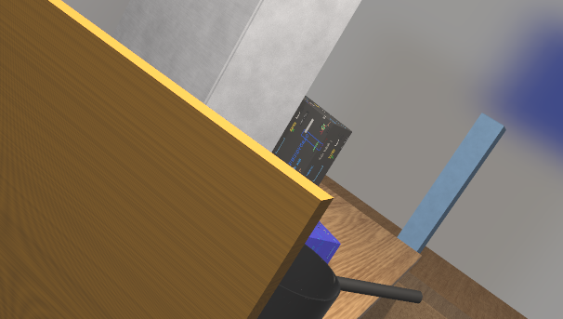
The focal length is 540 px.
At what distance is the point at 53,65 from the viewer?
0.353 metres

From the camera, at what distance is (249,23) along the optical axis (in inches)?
33.97

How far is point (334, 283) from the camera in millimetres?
858

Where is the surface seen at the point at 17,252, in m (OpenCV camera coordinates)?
(-0.176, 0.062, 0.367)

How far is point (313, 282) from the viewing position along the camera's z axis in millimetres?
903

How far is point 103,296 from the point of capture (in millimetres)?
337

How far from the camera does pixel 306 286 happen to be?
2.990 ft

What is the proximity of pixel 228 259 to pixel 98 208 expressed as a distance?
0.312ft

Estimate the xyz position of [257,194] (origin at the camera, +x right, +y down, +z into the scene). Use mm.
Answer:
(-13, 19, 293)

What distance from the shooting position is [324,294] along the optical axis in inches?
34.25

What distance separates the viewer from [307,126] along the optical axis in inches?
39.80

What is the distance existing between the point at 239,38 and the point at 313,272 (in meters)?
0.404

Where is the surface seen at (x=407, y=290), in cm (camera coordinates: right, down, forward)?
(21.4, 22.2, 91.1)

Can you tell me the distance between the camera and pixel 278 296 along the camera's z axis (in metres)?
0.738

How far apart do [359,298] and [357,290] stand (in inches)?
11.37
